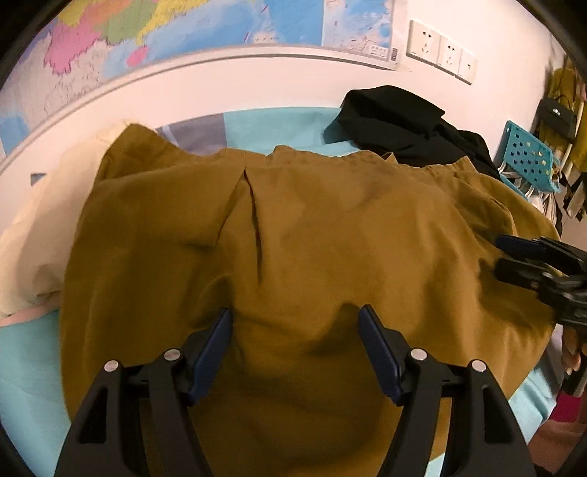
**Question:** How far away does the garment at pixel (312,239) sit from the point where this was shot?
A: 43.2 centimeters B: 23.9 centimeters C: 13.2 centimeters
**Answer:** C

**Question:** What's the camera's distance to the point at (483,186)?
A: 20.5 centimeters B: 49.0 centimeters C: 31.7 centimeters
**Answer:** A

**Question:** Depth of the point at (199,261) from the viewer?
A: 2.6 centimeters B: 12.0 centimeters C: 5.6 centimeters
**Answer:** B

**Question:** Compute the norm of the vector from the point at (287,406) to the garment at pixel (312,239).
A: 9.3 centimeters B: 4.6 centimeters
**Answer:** A

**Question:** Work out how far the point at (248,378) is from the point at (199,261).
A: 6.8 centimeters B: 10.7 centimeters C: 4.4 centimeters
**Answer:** A

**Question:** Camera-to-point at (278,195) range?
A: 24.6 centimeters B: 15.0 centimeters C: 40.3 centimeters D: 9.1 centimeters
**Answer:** B

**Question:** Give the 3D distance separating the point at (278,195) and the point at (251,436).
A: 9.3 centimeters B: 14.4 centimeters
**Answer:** B

